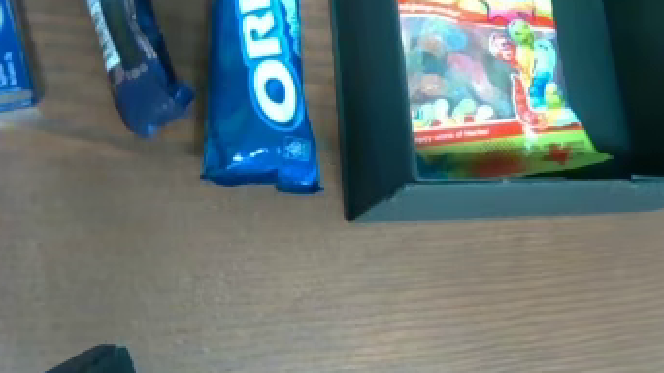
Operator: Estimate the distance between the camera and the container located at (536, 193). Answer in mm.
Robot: 285
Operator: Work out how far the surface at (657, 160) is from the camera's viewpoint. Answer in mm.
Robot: 359
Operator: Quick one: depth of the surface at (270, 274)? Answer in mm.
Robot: 310
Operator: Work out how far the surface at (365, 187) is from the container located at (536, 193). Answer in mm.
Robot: 80
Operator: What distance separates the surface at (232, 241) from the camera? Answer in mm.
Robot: 309
